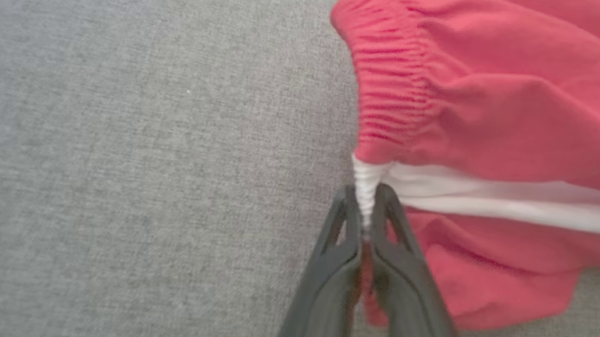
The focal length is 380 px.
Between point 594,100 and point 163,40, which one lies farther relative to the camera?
point 163,40

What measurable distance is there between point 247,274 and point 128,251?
0.035 m

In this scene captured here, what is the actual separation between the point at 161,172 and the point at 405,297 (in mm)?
95

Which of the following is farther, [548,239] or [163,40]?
[163,40]

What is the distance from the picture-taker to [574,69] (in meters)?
0.103

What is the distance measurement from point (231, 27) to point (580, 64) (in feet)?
0.452

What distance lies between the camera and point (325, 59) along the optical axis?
17.3 cm

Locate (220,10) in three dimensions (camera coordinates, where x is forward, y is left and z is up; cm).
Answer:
(17.9, 3.5, 7.2)

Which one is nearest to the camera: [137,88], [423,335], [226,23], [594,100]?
[423,335]

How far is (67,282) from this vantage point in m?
0.116

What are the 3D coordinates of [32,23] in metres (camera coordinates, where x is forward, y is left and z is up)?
(0.157, 0.100, 0.055)

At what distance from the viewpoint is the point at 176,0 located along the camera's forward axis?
0.177 metres

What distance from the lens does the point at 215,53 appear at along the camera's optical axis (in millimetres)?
164

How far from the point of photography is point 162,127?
0.143 m

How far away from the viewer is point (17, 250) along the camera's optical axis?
118mm

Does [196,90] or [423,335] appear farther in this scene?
[196,90]

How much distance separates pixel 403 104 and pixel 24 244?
0.112m

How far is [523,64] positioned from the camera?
10.4 centimetres

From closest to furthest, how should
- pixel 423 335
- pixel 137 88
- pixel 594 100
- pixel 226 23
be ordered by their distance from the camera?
1. pixel 423 335
2. pixel 594 100
3. pixel 137 88
4. pixel 226 23

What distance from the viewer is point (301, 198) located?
137 millimetres

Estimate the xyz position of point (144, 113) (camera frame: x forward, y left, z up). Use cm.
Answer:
(14.4, 5.4, 2.0)

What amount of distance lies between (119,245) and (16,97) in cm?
6.4

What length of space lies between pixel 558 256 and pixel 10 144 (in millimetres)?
185
